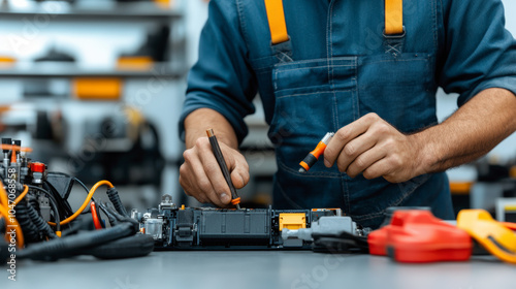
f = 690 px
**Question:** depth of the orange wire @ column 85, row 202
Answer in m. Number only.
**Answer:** 1.03

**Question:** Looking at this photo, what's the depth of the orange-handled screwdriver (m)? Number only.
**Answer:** 1.16

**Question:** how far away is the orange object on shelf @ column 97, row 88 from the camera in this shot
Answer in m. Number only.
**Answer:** 3.25

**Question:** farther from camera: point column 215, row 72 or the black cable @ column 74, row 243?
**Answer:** point column 215, row 72

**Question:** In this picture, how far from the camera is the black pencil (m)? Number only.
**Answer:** 1.20

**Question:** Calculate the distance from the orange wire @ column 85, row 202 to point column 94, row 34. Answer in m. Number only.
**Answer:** 2.49

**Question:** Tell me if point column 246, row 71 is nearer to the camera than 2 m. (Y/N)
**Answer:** Y

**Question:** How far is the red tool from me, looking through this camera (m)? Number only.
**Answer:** 0.84

